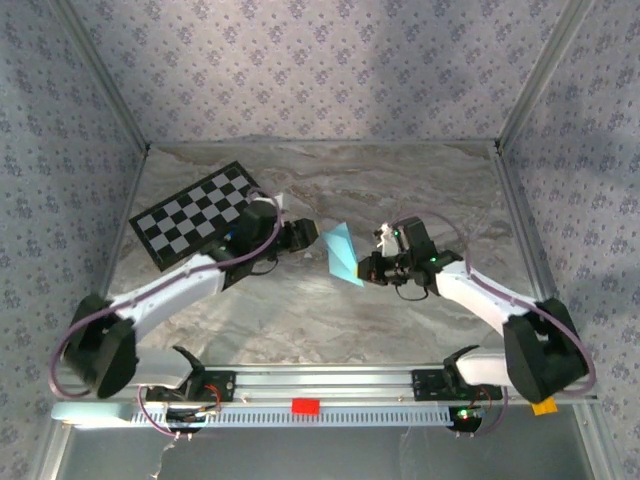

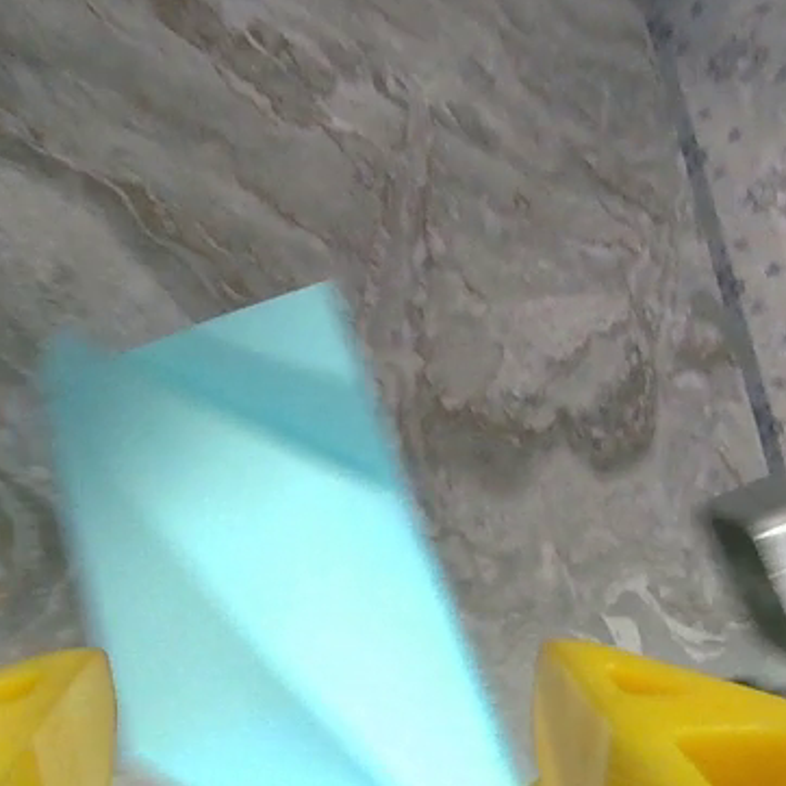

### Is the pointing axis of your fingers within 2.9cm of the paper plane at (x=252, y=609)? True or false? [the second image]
false

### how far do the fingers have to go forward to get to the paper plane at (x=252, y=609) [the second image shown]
about 9cm

